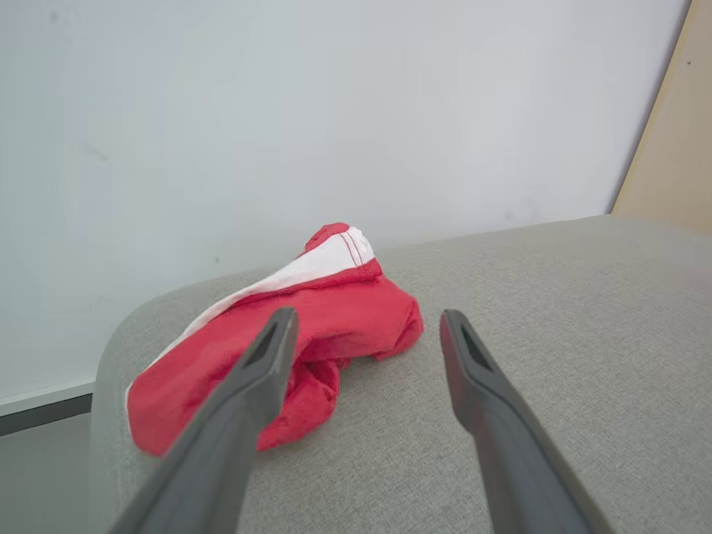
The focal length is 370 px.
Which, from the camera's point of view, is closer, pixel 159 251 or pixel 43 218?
pixel 43 218

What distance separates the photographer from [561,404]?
0.779 feet

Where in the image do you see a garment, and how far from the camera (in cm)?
(345,311), 22.4 cm

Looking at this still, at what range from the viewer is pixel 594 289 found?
39.9 cm

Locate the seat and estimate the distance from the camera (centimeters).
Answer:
(603,357), 28.6 centimeters

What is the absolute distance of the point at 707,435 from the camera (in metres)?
0.218

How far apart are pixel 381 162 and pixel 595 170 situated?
2.380 feet

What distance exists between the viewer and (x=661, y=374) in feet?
0.889

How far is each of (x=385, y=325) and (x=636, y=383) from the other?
20.8 centimetres

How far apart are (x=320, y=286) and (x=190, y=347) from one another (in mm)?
89

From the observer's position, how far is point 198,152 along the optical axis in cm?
56.8

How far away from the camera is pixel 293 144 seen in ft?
2.052

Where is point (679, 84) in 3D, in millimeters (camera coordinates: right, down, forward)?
(808, -459, 864)

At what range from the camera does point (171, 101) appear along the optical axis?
1.730 ft

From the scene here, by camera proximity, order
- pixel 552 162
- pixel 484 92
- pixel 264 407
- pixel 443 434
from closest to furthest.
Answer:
pixel 264 407 → pixel 443 434 → pixel 484 92 → pixel 552 162

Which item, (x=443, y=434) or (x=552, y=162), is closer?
(x=443, y=434)

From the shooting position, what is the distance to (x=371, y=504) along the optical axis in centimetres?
18.0

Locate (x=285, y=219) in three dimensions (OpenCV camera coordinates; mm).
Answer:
(-128, -85, 675)

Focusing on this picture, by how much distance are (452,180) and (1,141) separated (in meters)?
0.744
